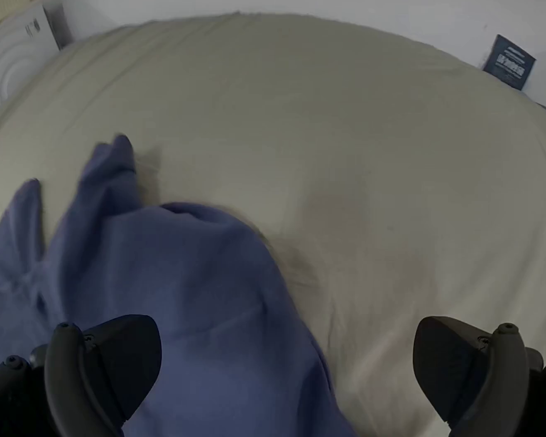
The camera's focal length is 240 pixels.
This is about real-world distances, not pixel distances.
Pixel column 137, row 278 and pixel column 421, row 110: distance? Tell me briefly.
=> Around 0.346 metres, point to point.
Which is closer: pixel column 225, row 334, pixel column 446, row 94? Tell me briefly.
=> The nearer one is pixel column 225, row 334.
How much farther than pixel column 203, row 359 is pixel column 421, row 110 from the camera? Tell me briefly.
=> Estimated 0.115 metres.
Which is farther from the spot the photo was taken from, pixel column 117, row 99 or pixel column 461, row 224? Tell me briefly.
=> My answer is pixel column 117, row 99.
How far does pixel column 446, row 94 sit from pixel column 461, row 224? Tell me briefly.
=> It comes to 0.247 metres.
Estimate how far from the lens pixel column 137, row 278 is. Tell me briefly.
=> About 0.148 metres from the camera.
